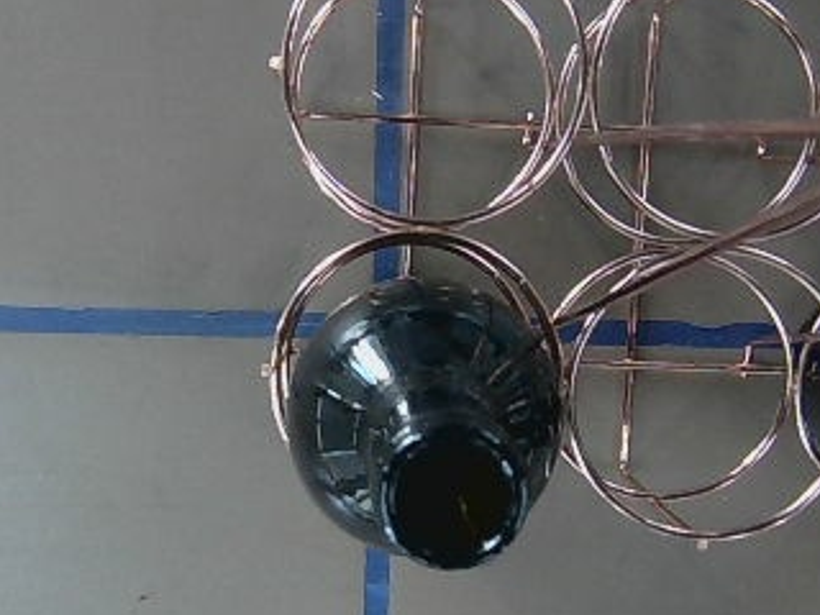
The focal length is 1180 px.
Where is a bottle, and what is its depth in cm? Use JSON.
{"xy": [449, 418], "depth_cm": 20.7}
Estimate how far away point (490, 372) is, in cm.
28.5
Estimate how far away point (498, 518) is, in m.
0.204
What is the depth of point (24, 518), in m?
0.465
